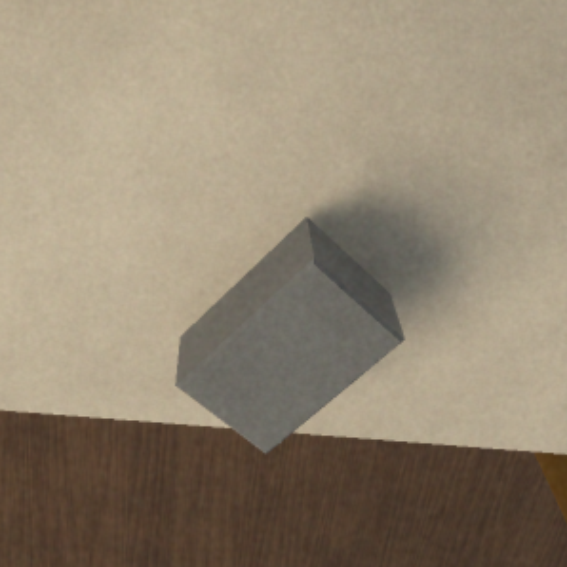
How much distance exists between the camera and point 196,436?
1.141 metres

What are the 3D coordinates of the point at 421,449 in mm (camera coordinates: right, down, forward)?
(187, 226, 1169)

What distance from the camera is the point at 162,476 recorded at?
1.169 metres

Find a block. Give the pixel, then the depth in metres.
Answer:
[288, 337], 0.202 metres

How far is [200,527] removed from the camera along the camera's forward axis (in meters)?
1.215

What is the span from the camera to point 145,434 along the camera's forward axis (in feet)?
3.725

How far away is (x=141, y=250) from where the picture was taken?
218 millimetres

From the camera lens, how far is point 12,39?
19.4 cm

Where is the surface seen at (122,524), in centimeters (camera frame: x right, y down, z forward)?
(-22.9, 34.3, 120.5)

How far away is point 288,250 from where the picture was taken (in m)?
0.210

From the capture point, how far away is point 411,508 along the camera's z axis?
1.217 meters
